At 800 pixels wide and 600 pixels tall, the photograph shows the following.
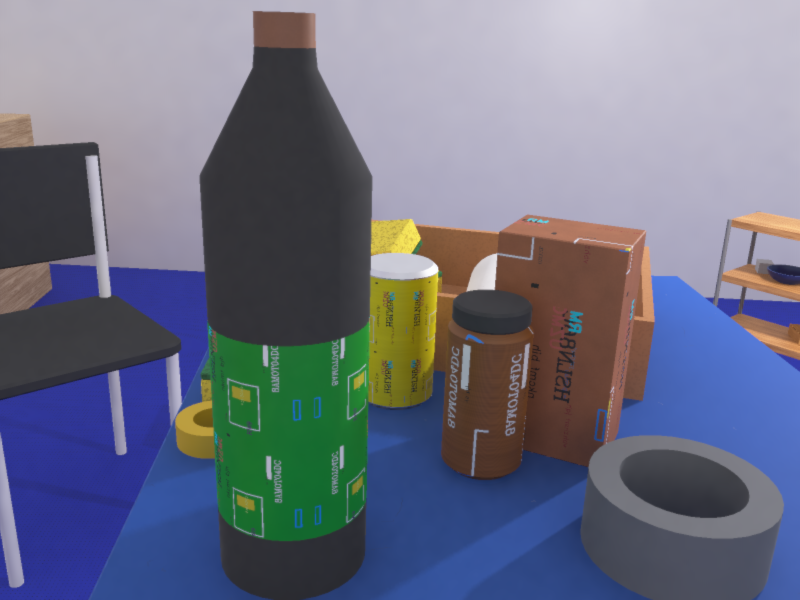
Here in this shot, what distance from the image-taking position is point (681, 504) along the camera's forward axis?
519 millimetres

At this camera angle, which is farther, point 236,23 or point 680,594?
point 236,23

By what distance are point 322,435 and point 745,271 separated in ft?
5.96

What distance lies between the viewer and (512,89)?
3.33 meters

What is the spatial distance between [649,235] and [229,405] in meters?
3.35

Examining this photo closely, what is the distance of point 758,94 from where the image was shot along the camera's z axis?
3.27 meters

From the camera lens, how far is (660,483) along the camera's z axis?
518mm

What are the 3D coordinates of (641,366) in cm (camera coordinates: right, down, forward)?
(21.2, 5.8, 67.4)

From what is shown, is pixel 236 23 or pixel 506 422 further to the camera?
pixel 236 23

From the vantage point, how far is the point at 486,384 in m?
0.52

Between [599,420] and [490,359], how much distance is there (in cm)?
10.6

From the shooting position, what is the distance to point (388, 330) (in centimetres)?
62.5

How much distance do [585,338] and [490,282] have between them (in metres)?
0.22

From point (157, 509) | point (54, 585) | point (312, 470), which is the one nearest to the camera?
point (312, 470)

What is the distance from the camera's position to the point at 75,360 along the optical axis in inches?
63.08

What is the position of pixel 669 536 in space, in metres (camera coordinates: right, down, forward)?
(0.149, 0.131, 0.426)

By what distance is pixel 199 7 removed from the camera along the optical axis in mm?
3310

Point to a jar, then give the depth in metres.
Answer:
(486, 383), 0.523 metres
